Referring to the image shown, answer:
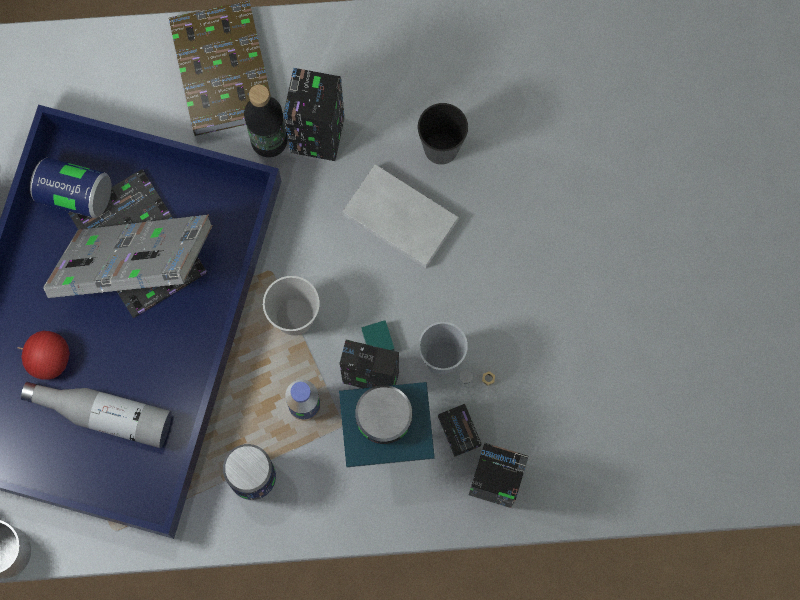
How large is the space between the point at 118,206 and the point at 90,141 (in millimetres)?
124

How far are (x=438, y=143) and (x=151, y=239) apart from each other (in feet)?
1.630

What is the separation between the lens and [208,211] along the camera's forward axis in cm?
299.8

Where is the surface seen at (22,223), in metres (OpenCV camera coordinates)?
(-0.610, -0.124, 2.993)

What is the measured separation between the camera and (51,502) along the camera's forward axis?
2838mm

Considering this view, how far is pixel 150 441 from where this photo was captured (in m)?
2.872

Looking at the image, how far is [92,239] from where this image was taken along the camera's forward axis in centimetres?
293.7

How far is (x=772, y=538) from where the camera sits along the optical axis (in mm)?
3746

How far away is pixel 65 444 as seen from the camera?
2.916 m

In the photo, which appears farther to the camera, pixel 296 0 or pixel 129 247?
pixel 296 0

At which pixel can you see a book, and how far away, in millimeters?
[129, 256], 2861 millimeters

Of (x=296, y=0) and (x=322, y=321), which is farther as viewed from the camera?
(x=296, y=0)

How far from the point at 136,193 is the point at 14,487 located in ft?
1.684

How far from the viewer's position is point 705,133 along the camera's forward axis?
9.947 ft

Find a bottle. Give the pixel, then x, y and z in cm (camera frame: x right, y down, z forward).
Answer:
[265, 123], at (-20.8, -27.3, 287.0)

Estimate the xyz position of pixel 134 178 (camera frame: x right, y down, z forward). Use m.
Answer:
(-0.430, -0.197, 2.999)

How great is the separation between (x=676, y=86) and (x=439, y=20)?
1.332 feet

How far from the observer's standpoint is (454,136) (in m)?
3.014

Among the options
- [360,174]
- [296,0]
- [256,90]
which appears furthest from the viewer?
[296,0]
